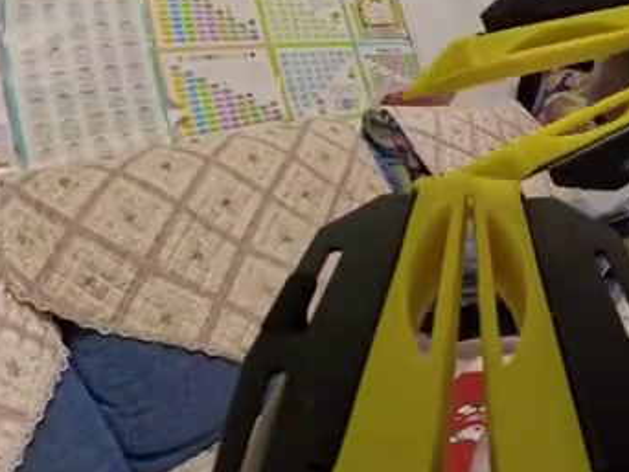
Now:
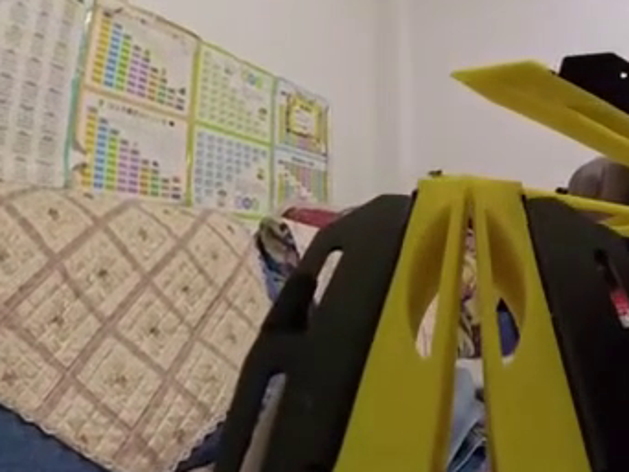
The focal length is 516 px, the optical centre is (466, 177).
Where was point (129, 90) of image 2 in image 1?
[202, 39]
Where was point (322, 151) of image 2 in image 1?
[405, 35]
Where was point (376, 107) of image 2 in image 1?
out of view
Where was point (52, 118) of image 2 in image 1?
[141, 89]
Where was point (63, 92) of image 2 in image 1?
[143, 63]
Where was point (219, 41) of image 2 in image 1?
out of view
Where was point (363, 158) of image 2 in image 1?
[447, 31]
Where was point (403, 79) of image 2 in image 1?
out of view
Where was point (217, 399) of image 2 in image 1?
hidden
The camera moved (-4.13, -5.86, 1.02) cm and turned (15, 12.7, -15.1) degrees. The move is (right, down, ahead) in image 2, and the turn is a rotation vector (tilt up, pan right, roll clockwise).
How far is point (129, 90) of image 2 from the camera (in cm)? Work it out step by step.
Same point in image 1: (202, 39)
Lens distortion: too large to triangulate
Estimated depth ≈ 154.9 cm
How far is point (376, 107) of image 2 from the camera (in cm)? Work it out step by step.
Same point in image 1: out of view, so can't triangulate
Estimated depth ≈ 325.6 cm
